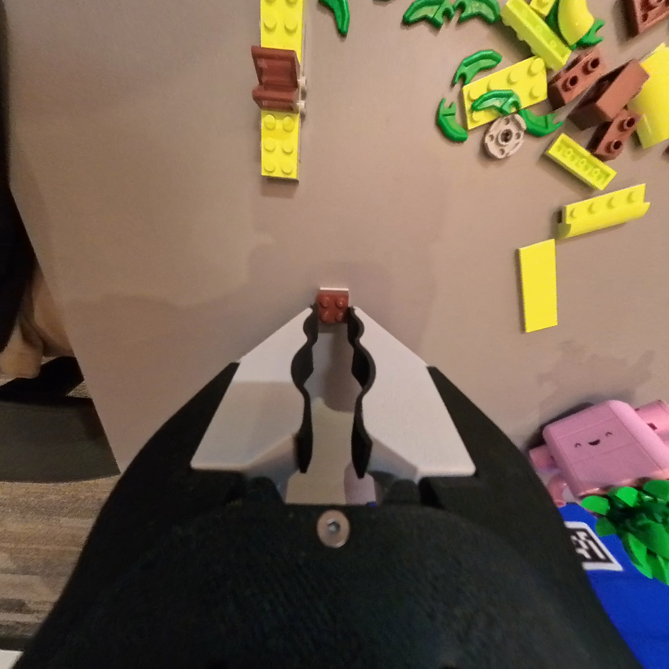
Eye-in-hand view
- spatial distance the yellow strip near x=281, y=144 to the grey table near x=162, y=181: 65 millimetres
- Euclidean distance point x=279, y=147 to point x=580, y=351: 197 millimetres
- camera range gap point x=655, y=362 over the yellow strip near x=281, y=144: 42 millimetres
